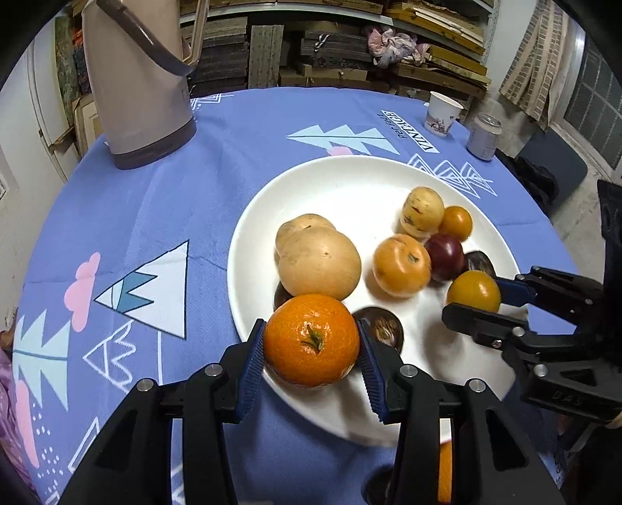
> Checking: how far is the point at (182,101) from my camera right now? I need it in centimeters. Round it.
26 centimeters
> What is the distance between the point at (289,141) and the point at (182,101), measured point to point? I need it in centimeters. Round it.
18 centimeters
> Which has the larger distance to the camera, the point at (324,252) or the point at (289,141)?
The point at (289,141)
